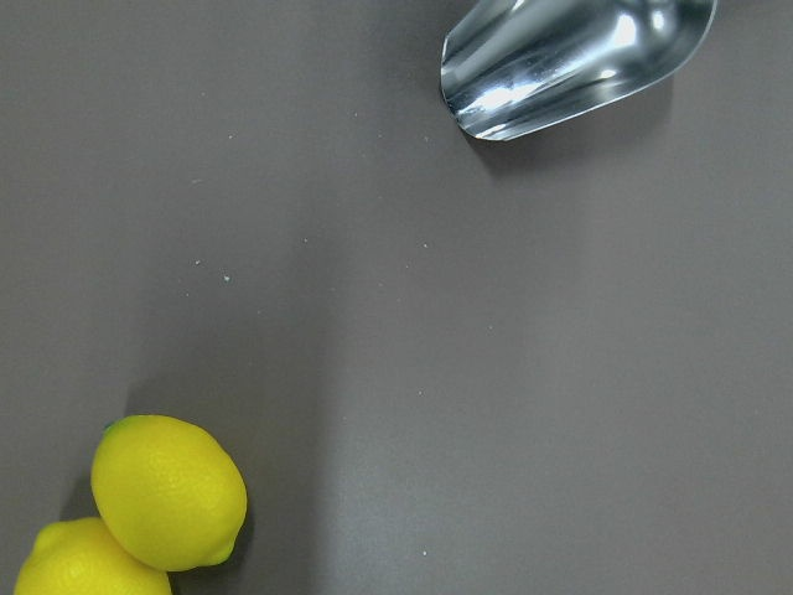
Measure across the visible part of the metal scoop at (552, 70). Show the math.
Actual span ≈ 12.2 cm
Edge pixels: (441, 70), (675, 70)
Apparent span = 675 - 441 = 234 px
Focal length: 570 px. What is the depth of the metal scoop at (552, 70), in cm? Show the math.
Depth = focal length · actual span / apparent span = 570 · 12.2 / 234 = 29.7 cm
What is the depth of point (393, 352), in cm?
33.3
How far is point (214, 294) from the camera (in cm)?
33.4
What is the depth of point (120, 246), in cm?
33.5
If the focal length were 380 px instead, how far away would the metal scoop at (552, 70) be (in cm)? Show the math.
Depth = focal length · actual span / apparent span = 380 · 12.2 / 234 = 19.8 cm
